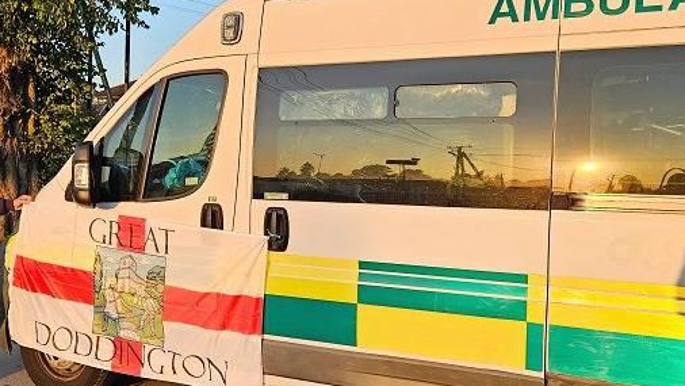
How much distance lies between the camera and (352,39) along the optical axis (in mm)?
3550

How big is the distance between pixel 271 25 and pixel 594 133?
5.65ft

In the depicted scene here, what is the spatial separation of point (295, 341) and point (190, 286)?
681mm

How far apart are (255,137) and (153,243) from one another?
843 mm

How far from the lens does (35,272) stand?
14.1 ft

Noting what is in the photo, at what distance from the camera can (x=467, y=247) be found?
3.28 meters

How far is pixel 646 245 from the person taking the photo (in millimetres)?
2991

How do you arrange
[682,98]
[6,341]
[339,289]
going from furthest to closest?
[6,341], [339,289], [682,98]

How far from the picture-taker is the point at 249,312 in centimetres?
377

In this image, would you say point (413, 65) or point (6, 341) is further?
point (6, 341)

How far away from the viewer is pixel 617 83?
305cm

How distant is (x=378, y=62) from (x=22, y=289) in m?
2.65

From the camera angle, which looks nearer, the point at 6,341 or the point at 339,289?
the point at 339,289

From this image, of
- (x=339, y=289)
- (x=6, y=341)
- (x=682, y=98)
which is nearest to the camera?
(x=682, y=98)

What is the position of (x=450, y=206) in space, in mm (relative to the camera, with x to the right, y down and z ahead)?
(498, 62, 3332)

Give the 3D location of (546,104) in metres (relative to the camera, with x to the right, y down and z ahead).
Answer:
(0.89, -0.39, 3.16)

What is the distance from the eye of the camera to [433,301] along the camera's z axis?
11.0 ft

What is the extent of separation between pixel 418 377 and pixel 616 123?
57.4 inches

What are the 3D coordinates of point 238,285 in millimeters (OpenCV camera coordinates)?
(-552, 489, 3771)

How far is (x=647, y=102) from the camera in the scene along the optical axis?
302 cm

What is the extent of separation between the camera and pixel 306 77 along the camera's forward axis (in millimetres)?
3657

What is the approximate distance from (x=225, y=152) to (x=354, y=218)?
32.1 inches

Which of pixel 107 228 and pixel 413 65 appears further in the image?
pixel 107 228
